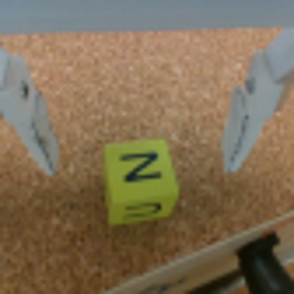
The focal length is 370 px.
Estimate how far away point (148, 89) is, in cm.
24.9
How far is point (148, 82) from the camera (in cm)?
25.2
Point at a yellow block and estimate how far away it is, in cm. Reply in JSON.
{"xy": [138, 183], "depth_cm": 18.0}
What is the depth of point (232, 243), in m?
0.224
